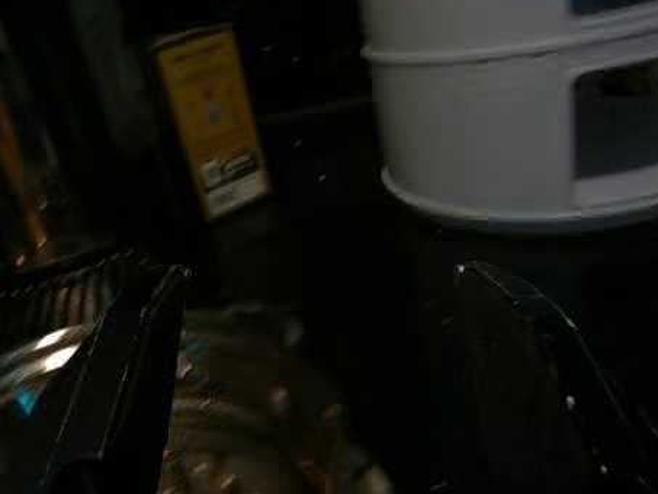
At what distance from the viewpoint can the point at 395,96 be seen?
37.6 cm

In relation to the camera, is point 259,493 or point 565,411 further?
point 259,493

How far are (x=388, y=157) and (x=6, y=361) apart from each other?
285 mm

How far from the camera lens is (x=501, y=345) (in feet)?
0.30

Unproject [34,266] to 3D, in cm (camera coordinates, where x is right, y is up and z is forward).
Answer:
(-17.9, -1.2, 34.5)

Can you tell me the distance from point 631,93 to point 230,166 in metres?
0.33

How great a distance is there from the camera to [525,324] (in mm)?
86

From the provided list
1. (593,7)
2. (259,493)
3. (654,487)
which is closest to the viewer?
(654,487)

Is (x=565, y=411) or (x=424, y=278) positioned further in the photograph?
(x=424, y=278)

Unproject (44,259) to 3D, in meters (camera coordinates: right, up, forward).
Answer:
(-0.173, -0.008, 0.344)

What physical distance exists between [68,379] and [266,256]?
333 mm

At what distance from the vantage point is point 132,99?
367 millimetres

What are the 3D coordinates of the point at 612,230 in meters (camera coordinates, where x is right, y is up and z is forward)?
(0.163, 0.010, 0.352)

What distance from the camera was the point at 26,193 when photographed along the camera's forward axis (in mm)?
327

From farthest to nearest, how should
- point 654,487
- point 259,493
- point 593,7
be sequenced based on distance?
1. point 593,7
2. point 259,493
3. point 654,487

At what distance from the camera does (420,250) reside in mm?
371

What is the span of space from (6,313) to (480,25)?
1.008ft

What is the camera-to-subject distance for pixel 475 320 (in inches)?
4.06

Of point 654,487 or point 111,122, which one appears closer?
point 654,487

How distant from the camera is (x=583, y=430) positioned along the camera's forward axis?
7.1cm

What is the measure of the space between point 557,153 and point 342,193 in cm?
18.6

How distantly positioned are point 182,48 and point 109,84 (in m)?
0.09

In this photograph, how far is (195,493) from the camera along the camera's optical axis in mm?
215
